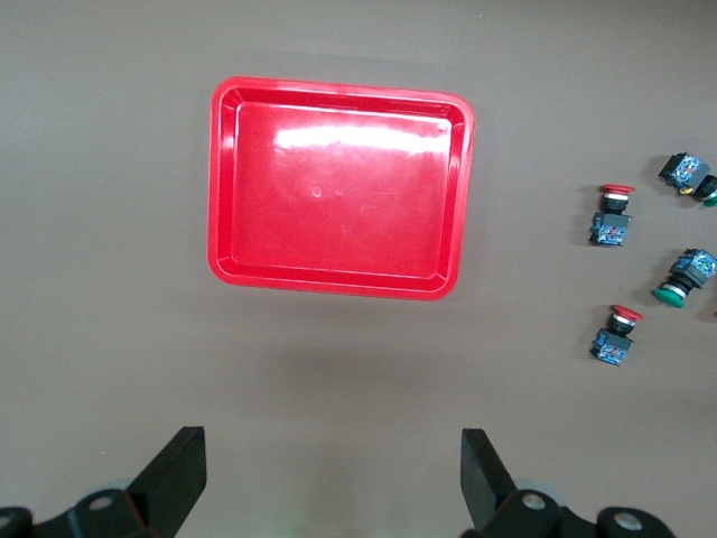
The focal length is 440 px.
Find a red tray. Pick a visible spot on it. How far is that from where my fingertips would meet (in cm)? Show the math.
Where the fingertips would meet: pixel (334, 438), depth ≈ 16.4 cm
Red tray: pixel (340, 179), depth ≈ 58.1 cm
Ahead = object depth - fingertip depth = 58.1 - 16.4 = 41.7 cm
Right of the fingertips ≈ -1.9 cm
Down from the fingertips ≈ -18.8 cm
Straight-line distance = sqrt(ahead^2 + right^2 + down^2) = sqrt(41.7^2 + (-1.9)^2 + (-18.8)^2) = 45.8 cm
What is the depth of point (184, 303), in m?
0.612
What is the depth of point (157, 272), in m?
0.605
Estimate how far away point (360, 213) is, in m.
0.588
